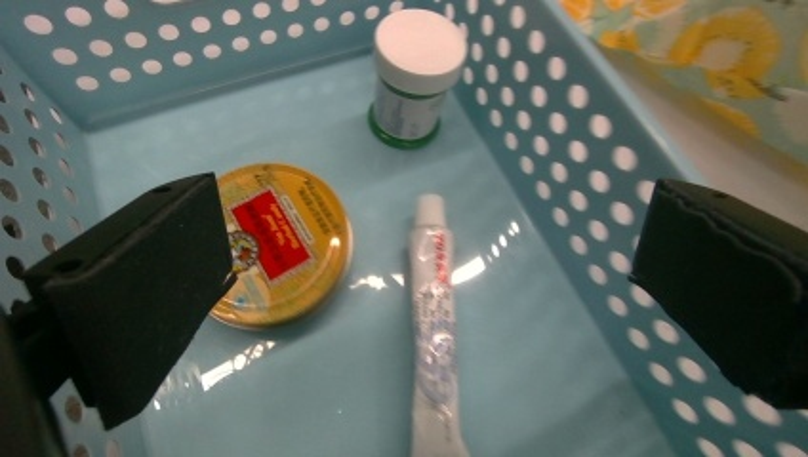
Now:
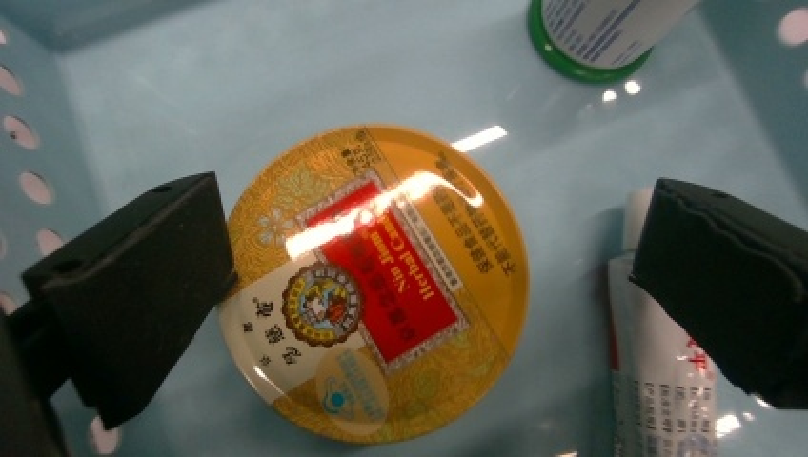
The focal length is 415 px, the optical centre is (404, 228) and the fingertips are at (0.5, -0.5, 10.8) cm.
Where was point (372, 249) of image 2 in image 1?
[267, 223]
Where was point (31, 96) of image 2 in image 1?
[71, 151]
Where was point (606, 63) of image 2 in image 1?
[407, 136]
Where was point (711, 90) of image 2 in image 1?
[474, 151]
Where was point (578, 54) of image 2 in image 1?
[391, 132]
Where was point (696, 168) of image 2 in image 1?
[466, 192]
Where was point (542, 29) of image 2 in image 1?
[374, 121]
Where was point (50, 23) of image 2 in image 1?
[85, 116]
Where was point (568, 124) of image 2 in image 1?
[389, 169]
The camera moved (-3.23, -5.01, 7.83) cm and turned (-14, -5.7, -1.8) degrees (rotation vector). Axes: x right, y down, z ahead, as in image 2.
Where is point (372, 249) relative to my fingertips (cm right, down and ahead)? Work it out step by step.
Match in image 1: (267, 223)
Lens distortion: small
Corrected for the turn = (267, 223) rotated by (14, 5.7, 1.8) degrees = (310, 117)
Disparity in y = 117 − 249 = -132 px
Pixels from centre = 117 − 228 = -111 px
Depth = (focal length × move down − pixels from centre × move ahead) / disparity = (415 × (-5.01) − (-111) × 7.83) / (-132) = (-2079.15 − (-869.13)) / (-132) = -1210.02 / (-132) = 9.2 cm
Right of the camera = (x − centre x) × depth / focal length = (372 − 404) × 9.2 / 415 = -0.7 cm
Down from the camera = (y − centre y) × depth / focal length = (249 − 228) × 9.2 / 415 = 0.5 cm
From the fingertips = (right, down, depth) − fingertips = (-0.7, 0.5, 9.2) − (0.5, -0.5, 10.8) = (-1.2, 1.0, -1.6) cm
Would closing now pinch that exact spot? yes
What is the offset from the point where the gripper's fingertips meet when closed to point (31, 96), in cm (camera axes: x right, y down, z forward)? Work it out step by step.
Match in image 1: (71, 151)
Lens distortion: small
Corrected for the turn = (71, 151) rotated by (14, 5.7, 1.8) degrees = (116, 39)
Disparity in x = 116 − 31 = 85 px
Pixels from centre = 116 − 404 = -288 px
Depth = (focal length × move right − pixels from centre × move ahead) / disparity = (415 × (-3.23) − (-288) × 7.83) / 85 = (-1340.45 − (-2255.04)) / 85 = 914.59 / 85 = 10.8 cm
Right of the camera = (x − centre x) × depth / focal length = (31 − 404) × 10.8 / 415 = -9.7 cm
Down from the camera = (y − centre y) × depth / focal length = (96 − 228) × 10.8 / 415 = -3.4 cm
From the fingertips = (right, down, depth) − fingertips = (-9.7, -3.4, 10.8) − (0.5, -0.5, 10.8) = (-10.2, -2.9, 0.0) cm
Would closing now pinch that exact spot? no
